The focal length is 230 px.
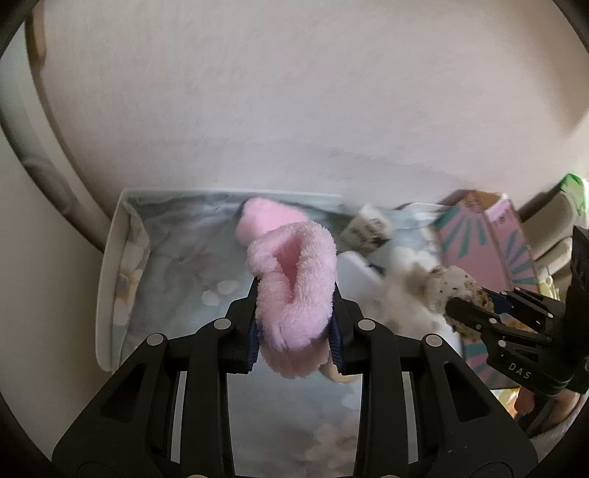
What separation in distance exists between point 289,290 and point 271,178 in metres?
0.173

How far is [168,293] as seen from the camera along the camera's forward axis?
8.75 inches

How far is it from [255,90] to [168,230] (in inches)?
7.44

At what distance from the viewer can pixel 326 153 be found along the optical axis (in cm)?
22.3

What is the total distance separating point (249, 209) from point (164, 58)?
0.174 metres

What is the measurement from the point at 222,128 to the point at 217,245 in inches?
5.39

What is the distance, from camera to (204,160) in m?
0.213

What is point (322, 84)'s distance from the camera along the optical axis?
152 millimetres

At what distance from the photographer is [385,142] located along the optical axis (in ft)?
0.689

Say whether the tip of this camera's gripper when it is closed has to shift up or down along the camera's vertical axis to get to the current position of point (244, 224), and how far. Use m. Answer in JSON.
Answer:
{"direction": "up", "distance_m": 0.045}

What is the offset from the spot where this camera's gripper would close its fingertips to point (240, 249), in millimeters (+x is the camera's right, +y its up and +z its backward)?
(-64, 15, -137)

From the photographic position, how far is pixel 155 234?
9.43 inches

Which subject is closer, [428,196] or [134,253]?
[134,253]

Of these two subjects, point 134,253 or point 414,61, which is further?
point 134,253

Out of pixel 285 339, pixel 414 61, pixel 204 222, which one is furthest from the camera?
pixel 204 222

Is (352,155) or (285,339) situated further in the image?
(352,155)

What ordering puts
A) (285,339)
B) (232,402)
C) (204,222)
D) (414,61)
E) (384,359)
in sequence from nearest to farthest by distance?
1. (384,359)
2. (285,339)
3. (414,61)
4. (232,402)
5. (204,222)

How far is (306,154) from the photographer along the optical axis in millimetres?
223

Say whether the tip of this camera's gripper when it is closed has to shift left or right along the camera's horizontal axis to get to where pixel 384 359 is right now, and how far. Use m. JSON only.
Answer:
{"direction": "right", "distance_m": 0.029}

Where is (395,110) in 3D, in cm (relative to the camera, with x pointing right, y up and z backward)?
(9.5, 11.3, -17.3)

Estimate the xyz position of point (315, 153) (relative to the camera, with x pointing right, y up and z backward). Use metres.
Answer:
(0.023, 0.082, -0.221)

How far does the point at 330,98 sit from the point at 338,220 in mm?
176

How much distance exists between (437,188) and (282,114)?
24.6 centimetres

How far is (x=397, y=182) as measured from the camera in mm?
268

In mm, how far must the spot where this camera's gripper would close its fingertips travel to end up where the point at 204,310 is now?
145

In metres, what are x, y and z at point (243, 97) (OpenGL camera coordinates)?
(-0.040, 0.109, -0.157)

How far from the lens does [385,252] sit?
0.312 m
